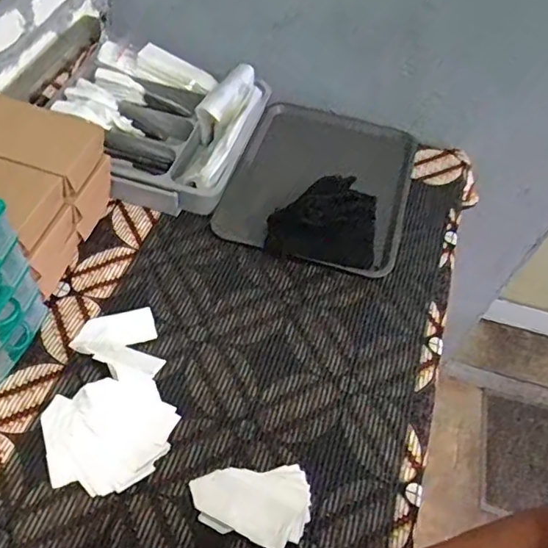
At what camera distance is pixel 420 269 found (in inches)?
32.42

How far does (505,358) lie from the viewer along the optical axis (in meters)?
1.731

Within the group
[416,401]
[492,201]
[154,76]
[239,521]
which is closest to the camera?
[239,521]

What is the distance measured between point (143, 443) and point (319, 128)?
69.8 cm

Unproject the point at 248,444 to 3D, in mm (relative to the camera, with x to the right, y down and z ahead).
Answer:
(-31, 206, 608)

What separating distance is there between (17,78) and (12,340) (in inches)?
19.52

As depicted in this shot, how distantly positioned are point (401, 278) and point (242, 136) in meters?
0.344

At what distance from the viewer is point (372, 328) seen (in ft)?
2.449

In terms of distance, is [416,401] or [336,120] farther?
[336,120]

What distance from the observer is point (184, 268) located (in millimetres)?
776

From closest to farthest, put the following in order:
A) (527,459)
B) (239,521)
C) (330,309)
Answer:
(239,521) → (330,309) → (527,459)

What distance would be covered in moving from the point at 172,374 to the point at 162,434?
0.092m

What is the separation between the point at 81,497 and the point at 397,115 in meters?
1.051

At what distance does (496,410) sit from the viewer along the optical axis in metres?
1.698

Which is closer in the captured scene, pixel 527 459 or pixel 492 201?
pixel 492 201

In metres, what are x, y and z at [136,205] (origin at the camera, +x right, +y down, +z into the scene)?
(-0.226, -0.111, 0.848)

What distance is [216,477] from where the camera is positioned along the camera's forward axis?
0.541 metres

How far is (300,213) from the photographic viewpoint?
2.566 ft

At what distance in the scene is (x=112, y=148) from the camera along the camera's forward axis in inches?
33.97

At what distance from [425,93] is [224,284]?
628mm

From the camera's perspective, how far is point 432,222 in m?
0.871

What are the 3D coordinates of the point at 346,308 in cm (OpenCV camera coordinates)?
(10.5, 5.1, 76.0)

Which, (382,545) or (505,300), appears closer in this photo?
(382,545)
